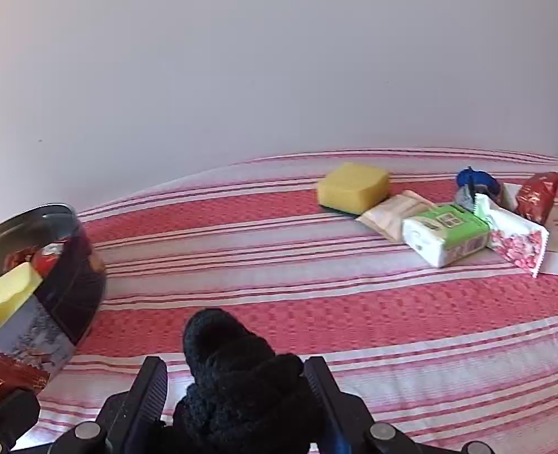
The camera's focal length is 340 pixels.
The point at (365, 219) has a depth from the camera of thirty-two centimetres.
The camera's distance to the point at (484, 189) comes out to thirty centimetres.
The point at (505, 270) and the point at (212, 344) are twenty-seven centimetres apart.
